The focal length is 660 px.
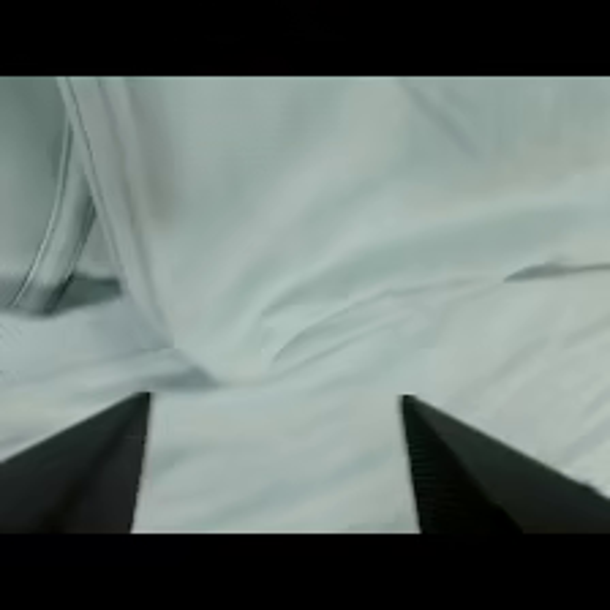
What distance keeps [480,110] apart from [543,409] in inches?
6.26

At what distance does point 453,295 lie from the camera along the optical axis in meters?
0.27

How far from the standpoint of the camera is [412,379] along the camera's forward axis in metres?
0.28

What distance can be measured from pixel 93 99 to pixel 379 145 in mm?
95

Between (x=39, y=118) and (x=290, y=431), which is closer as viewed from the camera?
(x=39, y=118)

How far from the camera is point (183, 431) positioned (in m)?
0.25

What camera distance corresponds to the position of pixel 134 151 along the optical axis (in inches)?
7.66

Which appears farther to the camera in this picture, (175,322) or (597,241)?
(597,241)

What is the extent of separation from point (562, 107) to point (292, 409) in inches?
6.08

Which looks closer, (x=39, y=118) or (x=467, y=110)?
(x=39, y=118)

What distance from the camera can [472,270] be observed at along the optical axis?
26.4 cm

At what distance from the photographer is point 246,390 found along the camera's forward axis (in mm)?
248

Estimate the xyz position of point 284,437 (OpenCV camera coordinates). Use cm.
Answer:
(0.0, 4.9, 26.6)

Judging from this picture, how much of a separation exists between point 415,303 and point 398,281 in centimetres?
1.4

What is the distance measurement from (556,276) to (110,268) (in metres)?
0.19

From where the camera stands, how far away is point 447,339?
0.28m

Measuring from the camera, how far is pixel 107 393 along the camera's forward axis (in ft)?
0.74

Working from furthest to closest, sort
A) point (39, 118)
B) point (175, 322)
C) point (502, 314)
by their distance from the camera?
point (502, 314), point (175, 322), point (39, 118)

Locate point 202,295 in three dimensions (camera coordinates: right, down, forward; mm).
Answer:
(-28, -7, 224)

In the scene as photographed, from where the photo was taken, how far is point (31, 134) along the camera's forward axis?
0.598 feet

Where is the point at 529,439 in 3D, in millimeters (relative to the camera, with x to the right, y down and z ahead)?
(123, 62, 328)

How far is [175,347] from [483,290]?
0.423 ft

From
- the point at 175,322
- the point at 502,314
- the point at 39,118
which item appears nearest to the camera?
the point at 39,118
